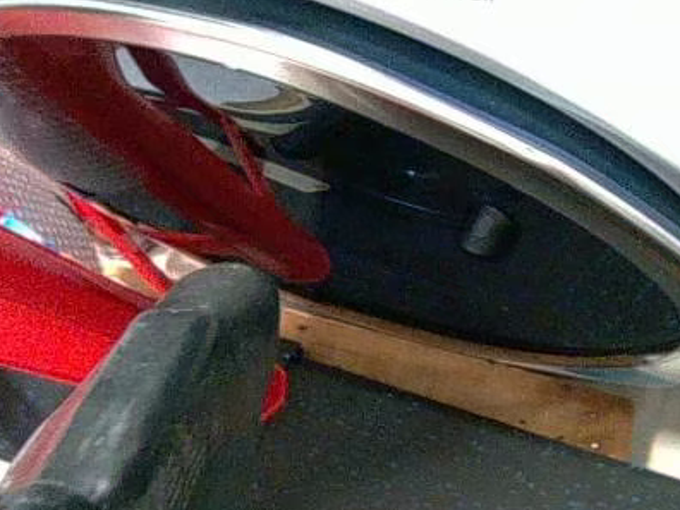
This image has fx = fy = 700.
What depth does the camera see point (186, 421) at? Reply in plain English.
The z-distance from the camera to point (186, 421) is 6.5 cm.
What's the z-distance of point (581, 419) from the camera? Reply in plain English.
From where the picture was taken, point (581, 419) is about 67.9 cm away.
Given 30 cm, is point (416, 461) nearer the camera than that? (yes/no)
No.
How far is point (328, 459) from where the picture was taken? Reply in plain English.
Relative to the camera, point (328, 459) sits at a depth of 68.4 cm.
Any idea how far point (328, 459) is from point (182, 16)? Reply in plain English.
A string stretched from point (328, 459) to point (182, 16) would measure 53.4 cm.
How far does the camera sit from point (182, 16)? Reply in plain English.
From the lens, point (182, 16) is about 23.1 cm away.
